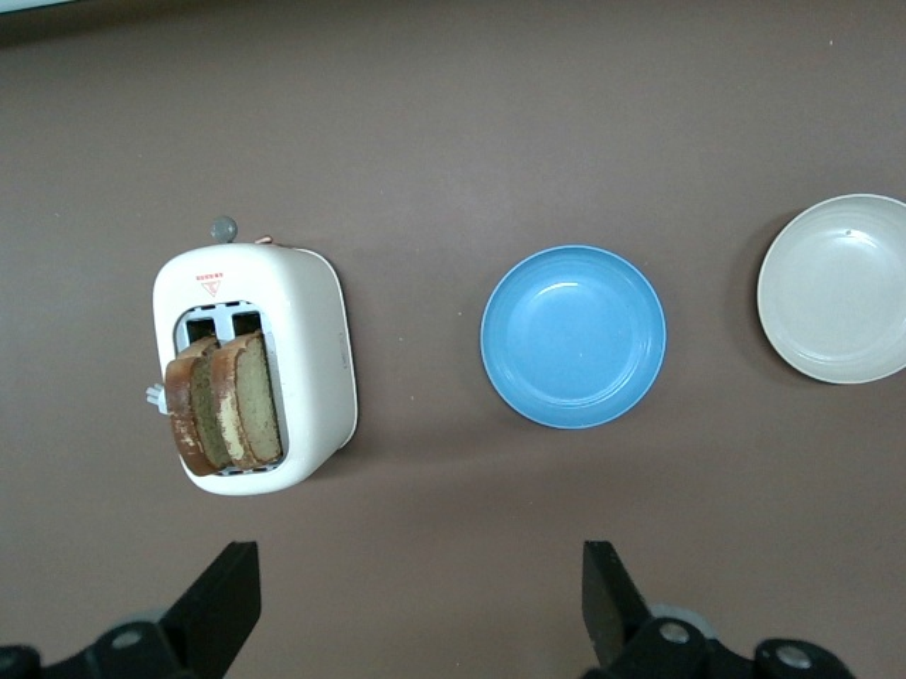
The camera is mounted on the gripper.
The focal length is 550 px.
From the viewpoint of this photo, the blue plate at [574, 328] is 0.608 m away.
From the image, the width of the blue plate at [574, 328] is estimated at 0.197 m.
The camera sees the bread slice at [241, 378] at a depth of 0.425 m.
